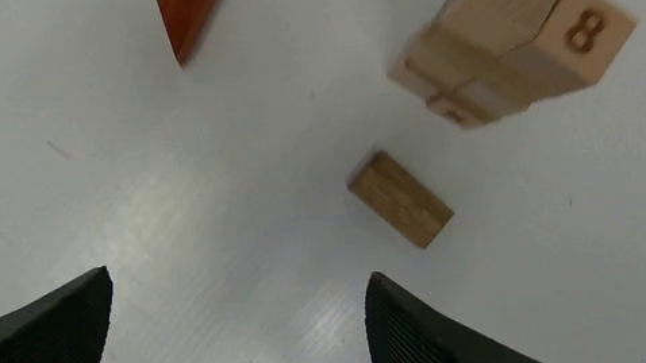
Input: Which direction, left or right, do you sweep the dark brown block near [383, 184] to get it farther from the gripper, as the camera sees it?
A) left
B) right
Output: B
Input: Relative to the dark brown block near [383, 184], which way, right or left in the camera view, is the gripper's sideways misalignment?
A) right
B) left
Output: B
